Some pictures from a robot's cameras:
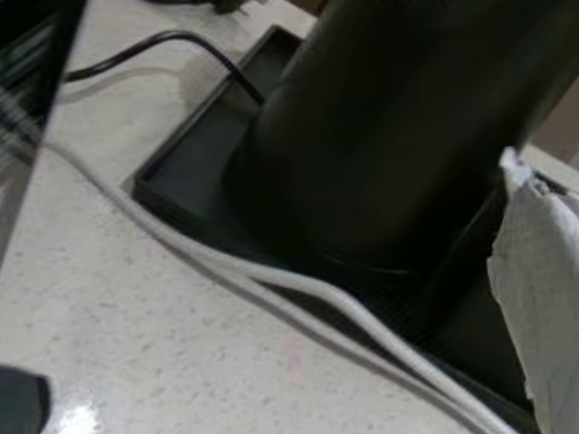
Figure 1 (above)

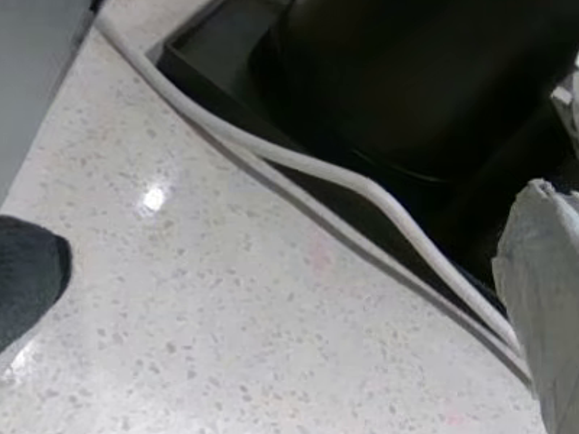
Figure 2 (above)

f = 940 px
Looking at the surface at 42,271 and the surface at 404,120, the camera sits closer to the surface at 42,271.
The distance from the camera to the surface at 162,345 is 34.1 cm.
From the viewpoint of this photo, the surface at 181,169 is 41.8 cm away.
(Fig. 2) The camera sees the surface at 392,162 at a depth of 47.7 cm.
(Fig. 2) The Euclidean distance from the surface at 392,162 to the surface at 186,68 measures 11.2 cm.
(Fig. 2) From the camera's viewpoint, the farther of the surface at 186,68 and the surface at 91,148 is the surface at 186,68.
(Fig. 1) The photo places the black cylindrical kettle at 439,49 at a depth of 45.1 cm.
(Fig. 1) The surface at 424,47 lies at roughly 45.3 cm from the camera.
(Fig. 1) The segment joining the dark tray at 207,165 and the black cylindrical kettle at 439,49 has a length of 15.2 cm.
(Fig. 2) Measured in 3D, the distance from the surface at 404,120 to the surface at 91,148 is 15.4 cm.
